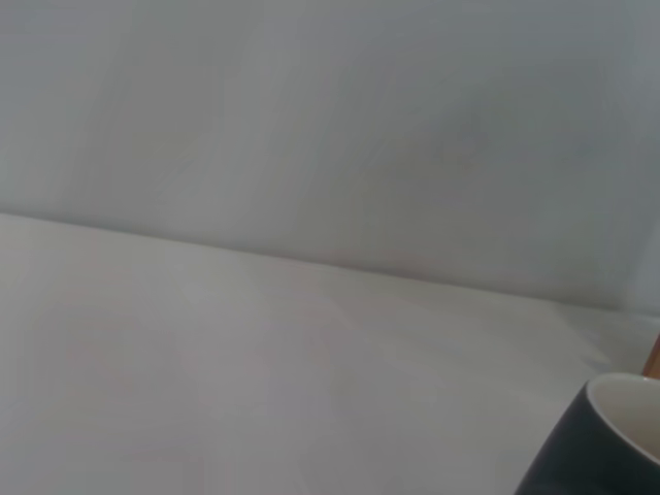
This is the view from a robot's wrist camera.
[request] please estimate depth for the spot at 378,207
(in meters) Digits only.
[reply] 0.520
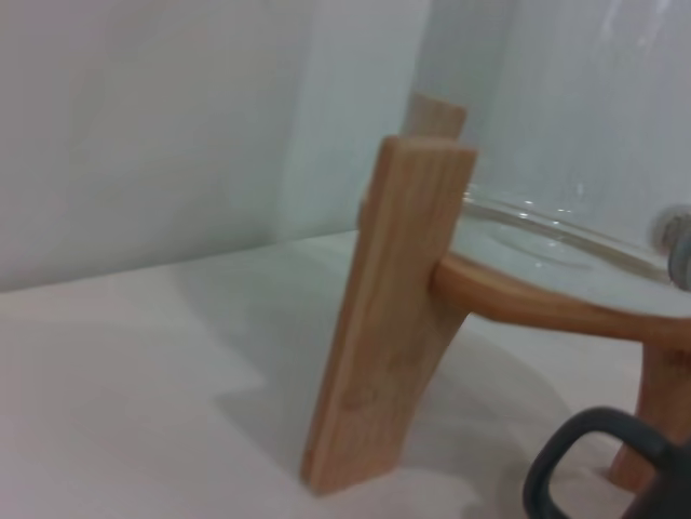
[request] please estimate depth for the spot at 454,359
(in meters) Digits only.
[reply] 0.380
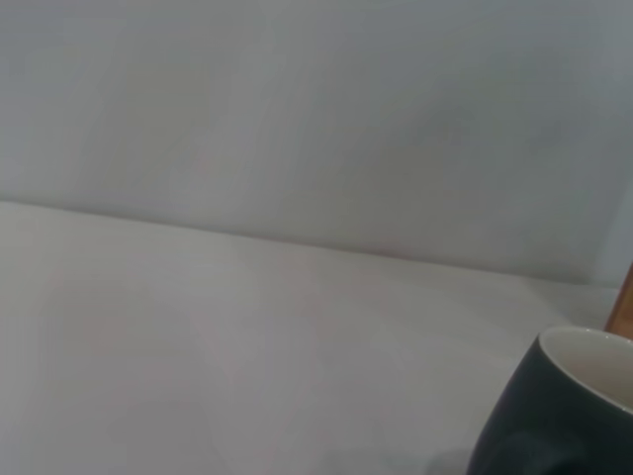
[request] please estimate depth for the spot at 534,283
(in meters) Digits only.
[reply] 0.626
